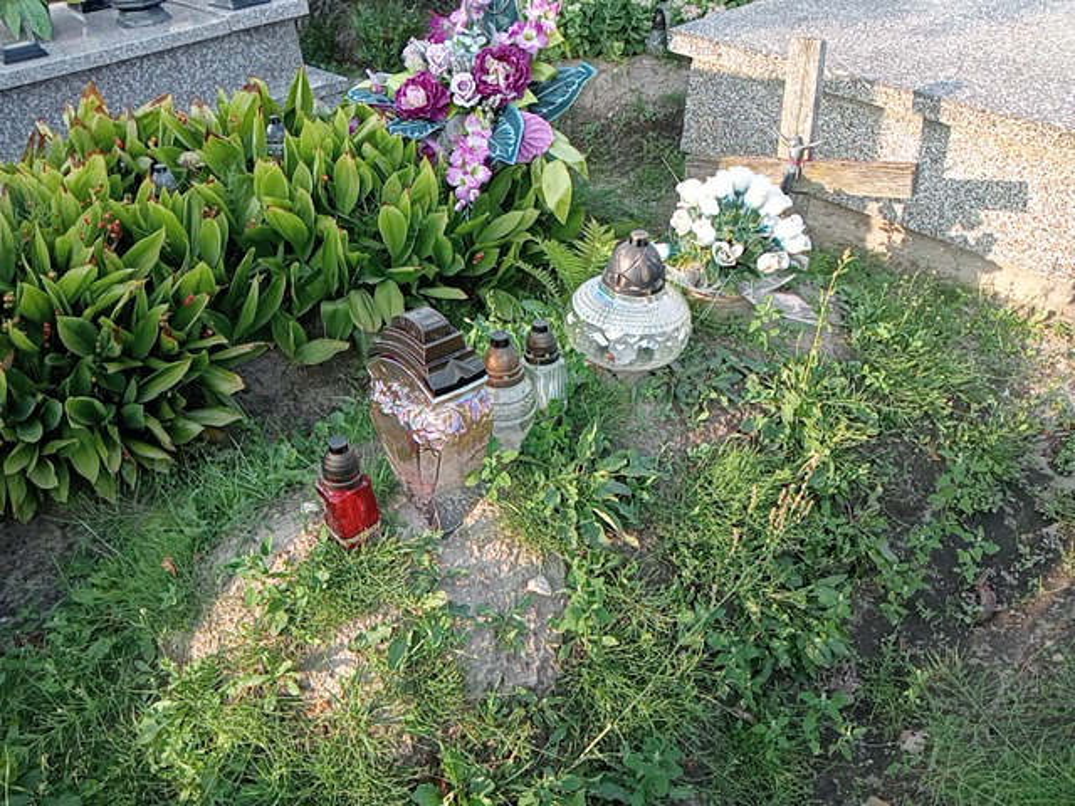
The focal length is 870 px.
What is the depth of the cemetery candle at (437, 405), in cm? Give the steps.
Opposite edges: (414, 308), (447, 532)
True size ≈ 34.8 cm
Apparent size = sqrt((447 - 414)^2 + (532 - 308)^2) = 226 px
Depth = focal length * true size / apparent size = 870 * 34.8 / 226 = 134.0 cm
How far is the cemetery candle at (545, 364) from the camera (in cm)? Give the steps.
Opposite edges: (535, 320), (558, 402)
True size ≈ 15.6 cm
Apparent size = sqrt((558 - 535)^2 + (402 - 320)^2) = 85 px
Depth = focal length * true size / apparent size = 870 * 15.6 / 85 = 159.7 cm
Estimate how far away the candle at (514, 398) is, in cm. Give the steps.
Opposite edges: (505, 331), (518, 450)
True size ≈ 20.9 cm
Apparent size = sqrt((518 - 505)^2 + (450 - 331)^2) = 120 px
Depth = focal length * true size / apparent size = 870 * 20.9 / 120 = 151.5 cm
